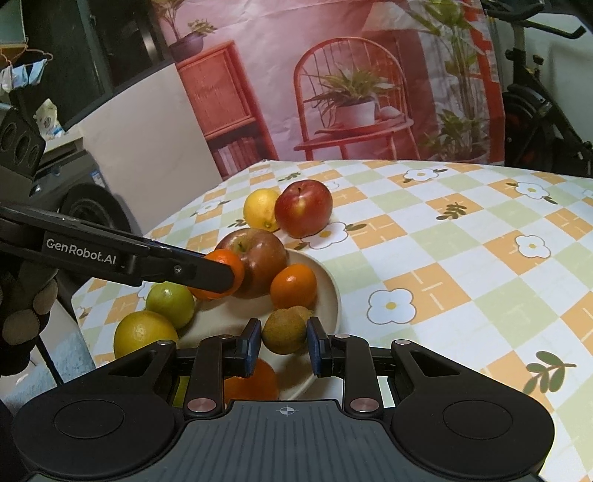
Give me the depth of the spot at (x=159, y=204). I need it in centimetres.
127.6 centimetres
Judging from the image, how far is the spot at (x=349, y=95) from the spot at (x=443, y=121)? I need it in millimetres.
405 millimetres
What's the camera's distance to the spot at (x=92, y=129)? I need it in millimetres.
1021 millimetres
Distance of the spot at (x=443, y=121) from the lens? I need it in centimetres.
85.1 centimetres
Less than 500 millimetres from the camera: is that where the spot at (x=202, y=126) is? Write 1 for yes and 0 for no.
0
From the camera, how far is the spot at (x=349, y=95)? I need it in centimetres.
80.5 centimetres
